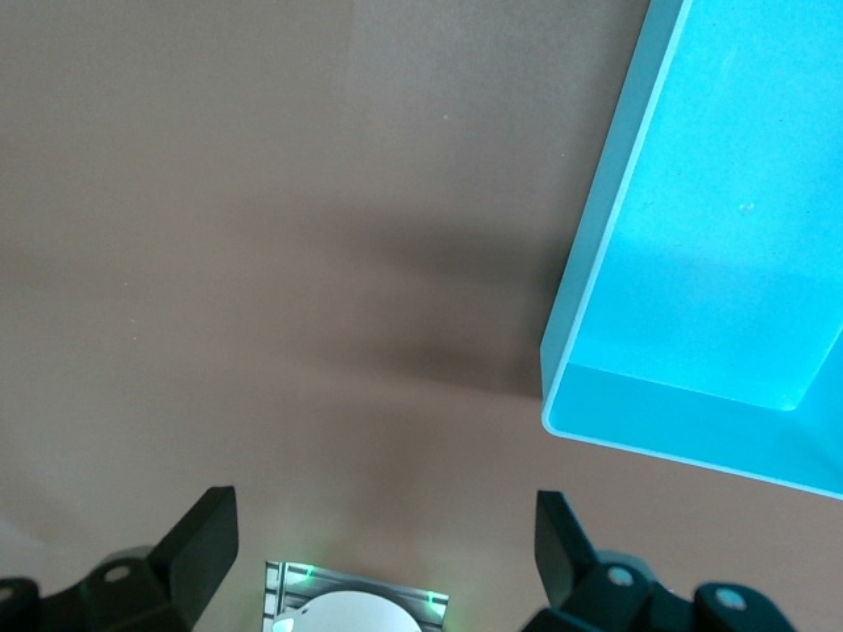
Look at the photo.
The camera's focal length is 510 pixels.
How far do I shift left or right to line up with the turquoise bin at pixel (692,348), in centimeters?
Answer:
Around 22.8 cm to the right.
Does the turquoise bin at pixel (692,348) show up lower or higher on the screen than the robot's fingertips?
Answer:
The turquoise bin at pixel (692,348) is higher in the photo.
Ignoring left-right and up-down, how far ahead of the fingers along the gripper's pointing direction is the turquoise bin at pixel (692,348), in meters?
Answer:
Roughly 0.244 m ahead of the tips.
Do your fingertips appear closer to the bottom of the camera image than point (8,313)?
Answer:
Yes.
